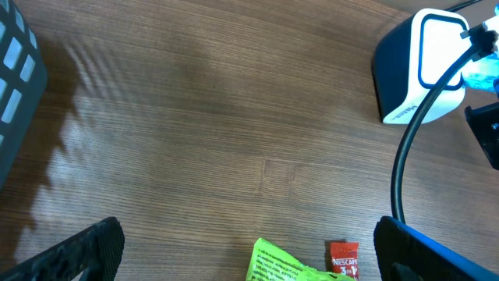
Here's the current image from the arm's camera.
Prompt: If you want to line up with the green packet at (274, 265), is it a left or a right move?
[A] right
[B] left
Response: A

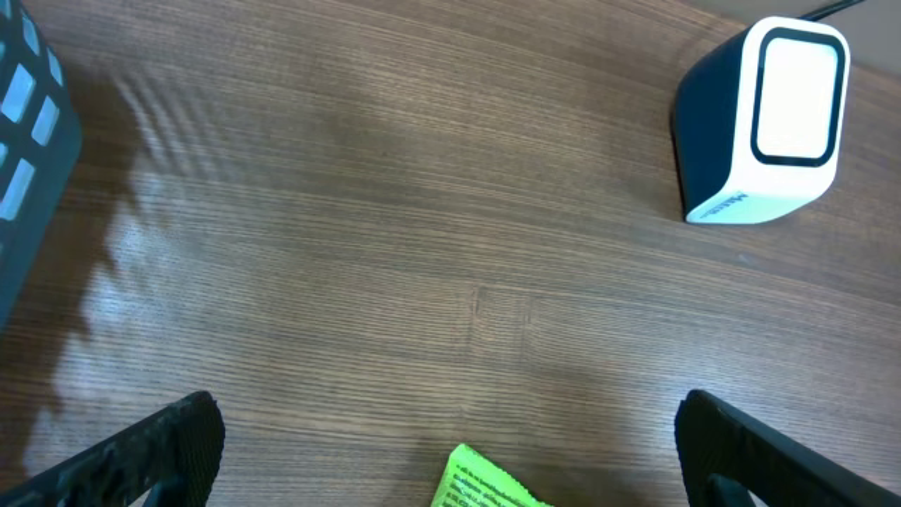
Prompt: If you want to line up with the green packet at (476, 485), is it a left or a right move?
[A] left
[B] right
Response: B

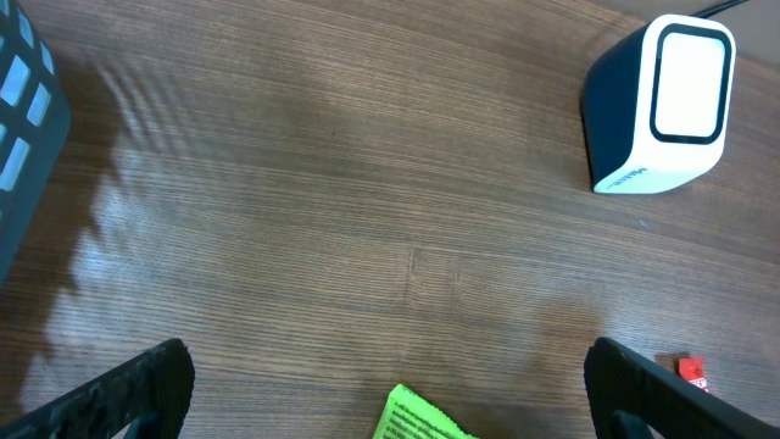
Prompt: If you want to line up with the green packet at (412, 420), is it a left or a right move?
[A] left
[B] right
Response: B

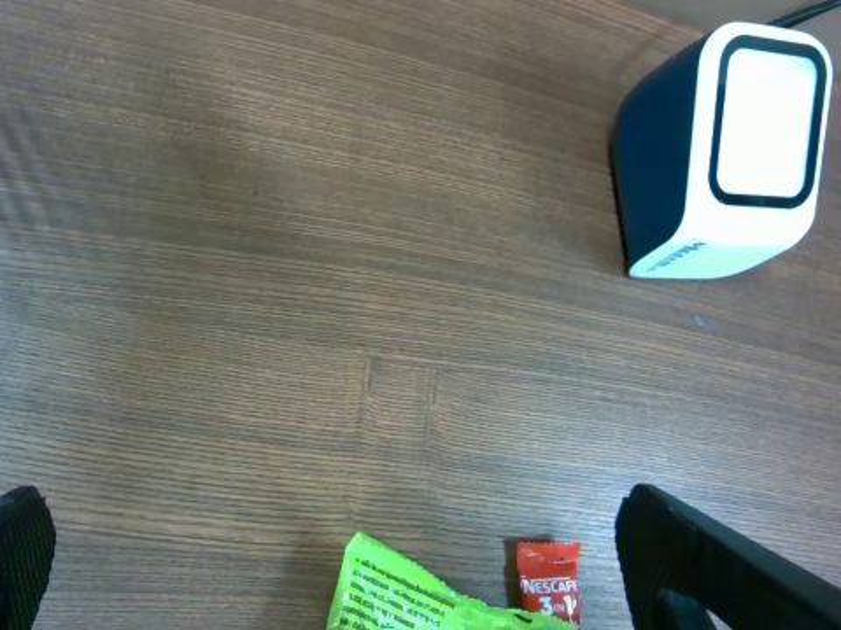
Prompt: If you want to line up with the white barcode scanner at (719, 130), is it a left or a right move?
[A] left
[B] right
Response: B

